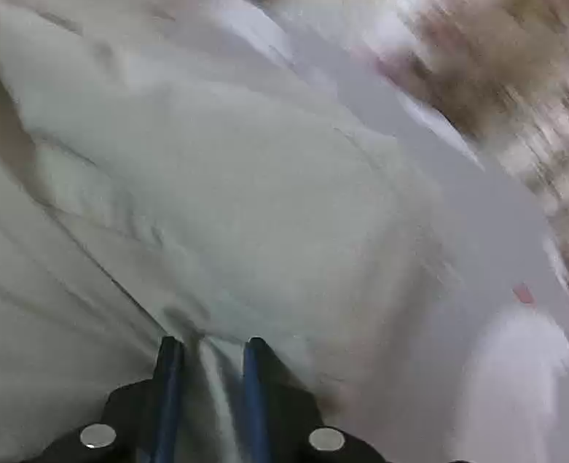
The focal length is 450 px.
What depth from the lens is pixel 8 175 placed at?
120mm

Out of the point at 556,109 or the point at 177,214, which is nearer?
the point at 177,214

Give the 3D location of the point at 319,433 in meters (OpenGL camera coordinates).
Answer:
(0.008, -0.038, -0.080)

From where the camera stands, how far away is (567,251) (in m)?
0.491

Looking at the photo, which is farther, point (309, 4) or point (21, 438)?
point (309, 4)

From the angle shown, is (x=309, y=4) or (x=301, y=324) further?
(x=309, y=4)

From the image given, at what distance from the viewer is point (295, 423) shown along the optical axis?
0.276 ft

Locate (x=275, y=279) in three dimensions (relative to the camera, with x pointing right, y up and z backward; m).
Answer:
(-0.003, -0.015, -0.145)

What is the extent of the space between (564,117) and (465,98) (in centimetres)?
14.5

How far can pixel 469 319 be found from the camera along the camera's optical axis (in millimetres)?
214

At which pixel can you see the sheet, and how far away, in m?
(502,243), 0.280 m

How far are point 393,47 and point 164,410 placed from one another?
36.0 cm

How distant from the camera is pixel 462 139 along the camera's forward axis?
0.339 metres

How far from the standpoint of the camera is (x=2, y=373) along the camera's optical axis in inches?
3.76

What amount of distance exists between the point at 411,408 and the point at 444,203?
0.135 metres

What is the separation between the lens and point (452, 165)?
29.7 centimetres

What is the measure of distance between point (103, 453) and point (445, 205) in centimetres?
23.7

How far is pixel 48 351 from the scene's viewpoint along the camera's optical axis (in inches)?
4.19
